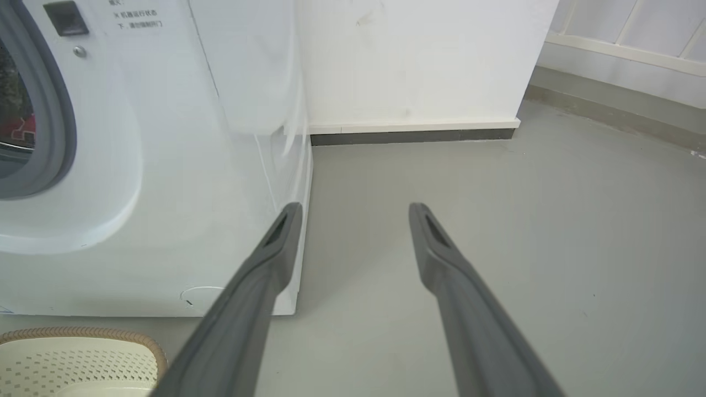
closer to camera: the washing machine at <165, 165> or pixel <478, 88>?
the washing machine at <165, 165>
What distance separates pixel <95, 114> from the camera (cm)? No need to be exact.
24 cm
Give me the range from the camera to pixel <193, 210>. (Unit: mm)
296 mm
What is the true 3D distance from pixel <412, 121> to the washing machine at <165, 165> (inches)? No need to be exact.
30 in
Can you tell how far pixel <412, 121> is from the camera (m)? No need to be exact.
0.89 m
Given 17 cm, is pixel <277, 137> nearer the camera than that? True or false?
false
